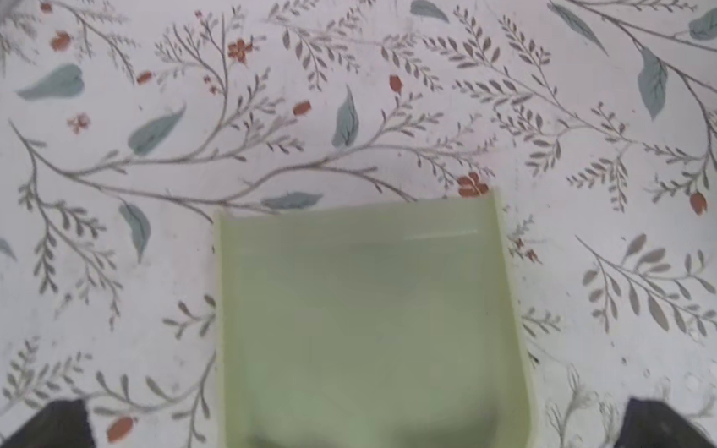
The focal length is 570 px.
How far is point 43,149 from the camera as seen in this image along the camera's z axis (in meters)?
0.280

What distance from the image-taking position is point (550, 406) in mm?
253

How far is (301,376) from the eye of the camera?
0.837ft

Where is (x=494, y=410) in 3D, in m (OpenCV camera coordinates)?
(0.055, 0.069, 0.252)

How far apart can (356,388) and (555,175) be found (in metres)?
0.132

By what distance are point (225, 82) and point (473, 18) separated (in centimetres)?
14.0

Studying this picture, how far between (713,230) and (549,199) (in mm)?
77

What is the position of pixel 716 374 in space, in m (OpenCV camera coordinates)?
(0.152, 0.057, 0.257)

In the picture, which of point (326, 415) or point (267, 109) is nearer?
point (326, 415)

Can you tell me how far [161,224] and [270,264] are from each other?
2.15 inches

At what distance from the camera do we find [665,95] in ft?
0.961

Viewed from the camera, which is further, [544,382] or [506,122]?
[506,122]

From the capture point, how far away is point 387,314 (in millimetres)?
262

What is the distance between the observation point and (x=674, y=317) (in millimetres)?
263

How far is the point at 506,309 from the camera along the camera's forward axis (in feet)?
0.863

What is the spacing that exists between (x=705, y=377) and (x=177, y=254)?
23.5 centimetres

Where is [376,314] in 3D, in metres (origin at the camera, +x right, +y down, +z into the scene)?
(0.007, 0.035, 0.262)

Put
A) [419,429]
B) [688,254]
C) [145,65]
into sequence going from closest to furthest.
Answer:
[419,429], [688,254], [145,65]

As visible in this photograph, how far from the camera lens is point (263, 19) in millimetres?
302

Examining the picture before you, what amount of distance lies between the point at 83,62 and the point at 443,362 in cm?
22.9

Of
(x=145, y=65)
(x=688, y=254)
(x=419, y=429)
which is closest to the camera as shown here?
(x=419, y=429)

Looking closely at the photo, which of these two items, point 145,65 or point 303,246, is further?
point 145,65

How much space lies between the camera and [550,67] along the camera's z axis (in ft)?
0.973
